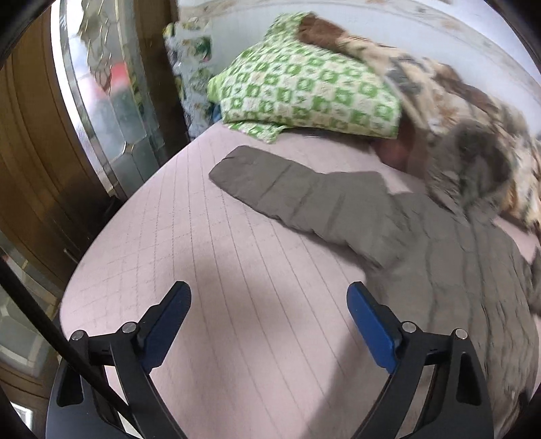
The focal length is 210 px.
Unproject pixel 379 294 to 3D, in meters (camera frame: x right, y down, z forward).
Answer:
(0.142, 0.089, 0.229)

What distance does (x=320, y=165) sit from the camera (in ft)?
1.502

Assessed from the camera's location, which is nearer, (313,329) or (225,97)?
(313,329)

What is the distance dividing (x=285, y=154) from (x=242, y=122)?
19.1 cm

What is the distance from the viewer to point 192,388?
7.09 inches

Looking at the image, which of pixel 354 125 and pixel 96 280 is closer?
pixel 96 280

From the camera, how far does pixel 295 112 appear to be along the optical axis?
0.459m

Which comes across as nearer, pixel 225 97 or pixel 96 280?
pixel 96 280

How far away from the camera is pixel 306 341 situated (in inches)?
8.77

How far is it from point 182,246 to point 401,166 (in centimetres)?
58.2

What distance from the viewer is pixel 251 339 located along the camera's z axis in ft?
0.742

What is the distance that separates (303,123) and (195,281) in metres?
0.450

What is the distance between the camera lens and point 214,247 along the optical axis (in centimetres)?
32.1

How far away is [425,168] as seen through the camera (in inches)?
13.88

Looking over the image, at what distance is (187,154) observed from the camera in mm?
526

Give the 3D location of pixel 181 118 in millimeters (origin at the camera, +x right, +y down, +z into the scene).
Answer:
(-411, -501, 811)

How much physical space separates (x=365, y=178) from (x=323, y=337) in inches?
10.62

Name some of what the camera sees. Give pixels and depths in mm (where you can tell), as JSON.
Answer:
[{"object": "bare sheet", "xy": [210, 243], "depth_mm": 326}, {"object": "jacket", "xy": [450, 270]}, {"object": "green patterned pillow", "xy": [304, 91], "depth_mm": 413}]
